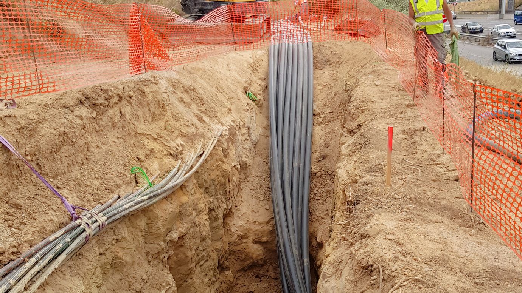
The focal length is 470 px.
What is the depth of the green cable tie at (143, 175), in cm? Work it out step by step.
Opposite edges: (132, 167), (153, 184)
True span ≈ 31.7 cm
Span in pixels = sqrt((153 - 132)^2 + (184 - 167)^2) = 27 px
Depth = focal length * true span / span in pixels = 470 * 31.7 / 27 = 551.8 cm
